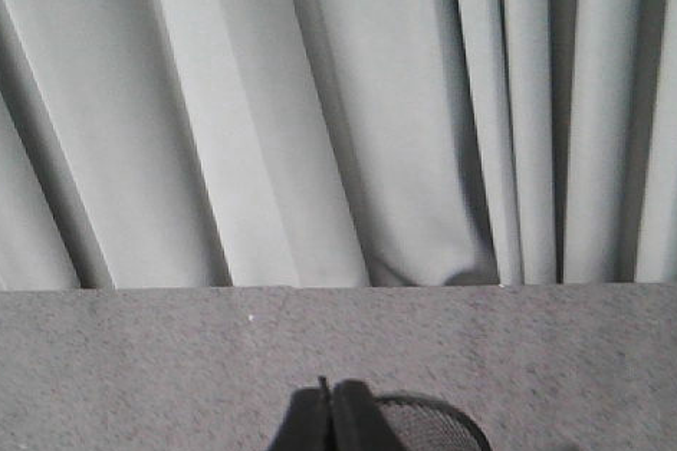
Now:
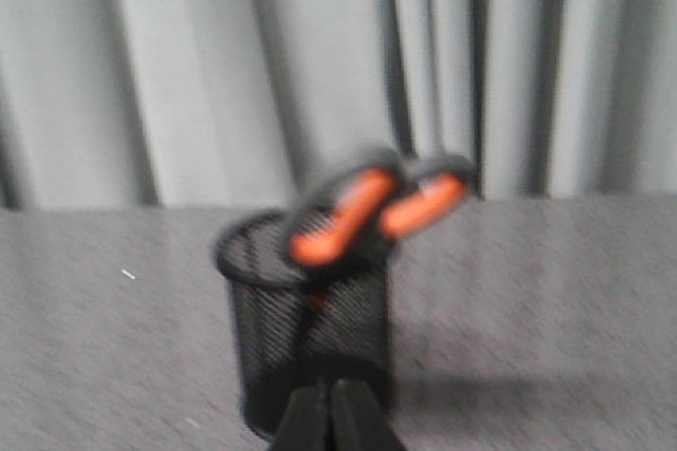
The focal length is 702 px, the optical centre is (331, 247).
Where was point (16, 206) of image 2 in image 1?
[91, 287]
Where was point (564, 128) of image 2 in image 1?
[653, 217]
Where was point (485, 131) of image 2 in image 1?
[566, 217]
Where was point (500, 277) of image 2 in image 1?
[590, 412]
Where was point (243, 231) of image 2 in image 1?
hidden
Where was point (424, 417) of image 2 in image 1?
out of view
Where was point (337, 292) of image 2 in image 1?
out of view
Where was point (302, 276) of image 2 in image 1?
out of view
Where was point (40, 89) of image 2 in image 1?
[109, 183]
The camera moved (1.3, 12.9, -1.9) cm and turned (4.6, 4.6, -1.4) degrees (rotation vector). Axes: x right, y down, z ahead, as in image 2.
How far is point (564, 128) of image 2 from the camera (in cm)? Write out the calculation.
In image 1: (653, 217)
Lens distortion: small
Corrected for the turn = (653, 217) rotated by (-4.6, -4.6, 1.4) degrees = (587, 280)
Disparity in y = 280 - 128 = 152 px
Pixels from centre = 280 - 247 = 33 px
Depth = (focal length * move down - pixels from centre * move ahead) / disparity = (702 * 12.9 - 33 * (-1.9)) / 152 = (9055.8 - (-62.7)) / 152 = 9118.5 / 152 = 60.0 cm
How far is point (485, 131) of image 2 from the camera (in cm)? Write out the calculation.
In image 1: (566, 217)
Lens distortion: small
Corrected for the turn = (566, 217) rotated by (-4.6, -4.6, 1.4) degrees = (505, 278)
Disparity in y = 278 - 131 = 147 px
Pixels from centre = 278 - 247 = 31 px
Depth = (focal length * move down - pixels from centre * move ahead) / disparity = (702 * 12.9 - 31 * (-1.9)) / 147 = (9055.8 - (-58.9)) / 147 = 9114.7 / 147 = 62.0 cm
